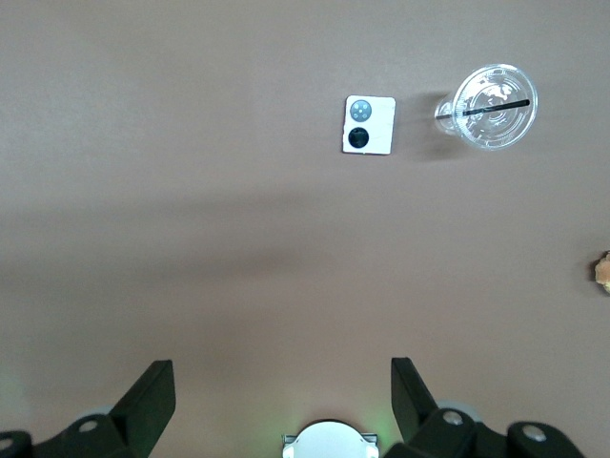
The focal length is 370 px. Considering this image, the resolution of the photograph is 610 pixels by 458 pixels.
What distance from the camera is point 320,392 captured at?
706 millimetres

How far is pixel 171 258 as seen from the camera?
2.139ft

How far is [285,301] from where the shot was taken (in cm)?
66.1

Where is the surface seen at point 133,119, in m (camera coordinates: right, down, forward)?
(-0.282, -0.180, 0.595)

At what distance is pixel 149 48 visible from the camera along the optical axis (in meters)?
0.57

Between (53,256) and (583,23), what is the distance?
93.2 centimetres

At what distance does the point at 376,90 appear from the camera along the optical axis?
56.4 cm

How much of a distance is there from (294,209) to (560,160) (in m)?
0.43

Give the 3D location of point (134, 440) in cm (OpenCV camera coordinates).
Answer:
(-5.5, 6.7, 11.6)

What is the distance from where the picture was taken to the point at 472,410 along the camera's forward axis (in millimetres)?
697

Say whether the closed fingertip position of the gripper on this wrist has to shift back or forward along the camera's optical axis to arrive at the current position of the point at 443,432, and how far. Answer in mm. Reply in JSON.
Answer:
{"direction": "back", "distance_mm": 66}

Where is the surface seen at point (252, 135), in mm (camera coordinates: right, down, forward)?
(-89, -152, 592)

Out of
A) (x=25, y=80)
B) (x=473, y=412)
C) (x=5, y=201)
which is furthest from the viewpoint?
(x=473, y=412)

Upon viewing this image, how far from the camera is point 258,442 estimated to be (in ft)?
2.44

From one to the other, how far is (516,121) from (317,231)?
32.6 centimetres

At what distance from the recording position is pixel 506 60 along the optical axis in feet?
1.78

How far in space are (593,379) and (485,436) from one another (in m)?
0.77

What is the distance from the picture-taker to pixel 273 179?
1.994ft

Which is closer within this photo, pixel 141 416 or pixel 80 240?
pixel 141 416

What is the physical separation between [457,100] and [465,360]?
18.40 inches

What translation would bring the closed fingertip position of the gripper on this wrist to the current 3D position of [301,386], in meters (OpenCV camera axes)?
(0.000, 0.240, 0.541)

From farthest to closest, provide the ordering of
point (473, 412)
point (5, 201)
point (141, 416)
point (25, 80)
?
1. point (473, 412)
2. point (5, 201)
3. point (25, 80)
4. point (141, 416)

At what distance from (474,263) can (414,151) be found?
21.9 centimetres

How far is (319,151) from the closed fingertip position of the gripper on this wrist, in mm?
468

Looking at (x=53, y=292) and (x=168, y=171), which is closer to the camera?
(x=168, y=171)

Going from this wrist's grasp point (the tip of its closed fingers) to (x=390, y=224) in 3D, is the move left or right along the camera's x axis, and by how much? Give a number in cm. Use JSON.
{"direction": "right", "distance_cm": 14.9}
